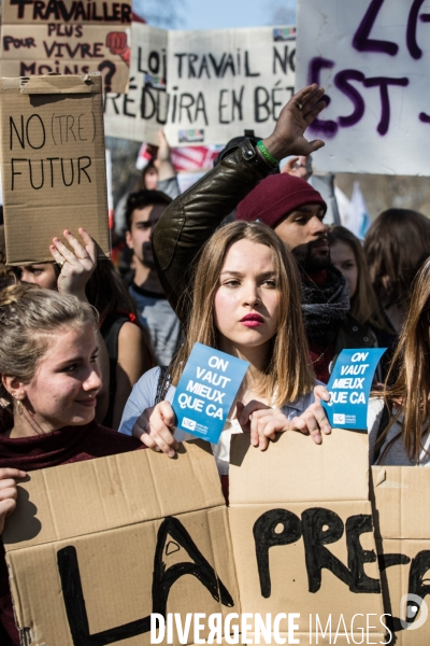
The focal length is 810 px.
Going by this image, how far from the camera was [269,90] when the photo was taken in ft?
17.7

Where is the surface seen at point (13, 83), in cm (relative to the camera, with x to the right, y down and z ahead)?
(-66, -79, 265)

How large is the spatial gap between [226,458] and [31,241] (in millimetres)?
966

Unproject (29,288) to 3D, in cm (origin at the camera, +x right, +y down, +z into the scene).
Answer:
(-55, -10, 239)

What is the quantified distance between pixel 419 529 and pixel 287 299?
904 mm

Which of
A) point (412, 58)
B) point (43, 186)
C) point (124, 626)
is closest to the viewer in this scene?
point (124, 626)

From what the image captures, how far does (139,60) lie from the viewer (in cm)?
555

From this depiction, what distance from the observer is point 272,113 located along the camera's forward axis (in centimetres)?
536

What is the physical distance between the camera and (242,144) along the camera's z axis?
2982 mm

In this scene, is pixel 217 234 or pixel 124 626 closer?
pixel 124 626

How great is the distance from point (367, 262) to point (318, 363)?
1807 mm

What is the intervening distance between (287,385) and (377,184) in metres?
21.5

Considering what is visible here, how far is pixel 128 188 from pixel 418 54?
9.30m

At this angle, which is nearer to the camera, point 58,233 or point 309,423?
point 309,423

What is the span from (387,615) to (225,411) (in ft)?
2.06

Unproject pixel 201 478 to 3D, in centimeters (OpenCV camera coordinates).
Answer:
(-3, 40, 205)

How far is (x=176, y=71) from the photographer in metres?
5.54

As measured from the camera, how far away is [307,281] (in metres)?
3.26

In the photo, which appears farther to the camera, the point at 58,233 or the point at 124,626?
the point at 58,233

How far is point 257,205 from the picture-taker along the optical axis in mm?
3531

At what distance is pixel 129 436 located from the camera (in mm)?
2301

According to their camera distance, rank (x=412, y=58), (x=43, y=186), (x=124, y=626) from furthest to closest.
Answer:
(x=412, y=58), (x=43, y=186), (x=124, y=626)

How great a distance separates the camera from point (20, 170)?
2678 millimetres
